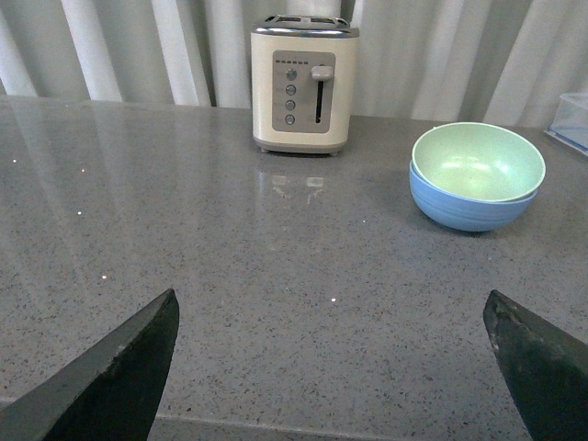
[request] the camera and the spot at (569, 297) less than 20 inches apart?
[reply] Yes.
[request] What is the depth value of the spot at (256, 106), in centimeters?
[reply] 55.1 centimeters or so.
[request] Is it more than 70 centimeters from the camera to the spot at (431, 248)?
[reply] No.
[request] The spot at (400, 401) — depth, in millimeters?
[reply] Roughly 240 millimeters.
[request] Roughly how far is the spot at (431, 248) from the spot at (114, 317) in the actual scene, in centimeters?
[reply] 30.7 centimeters
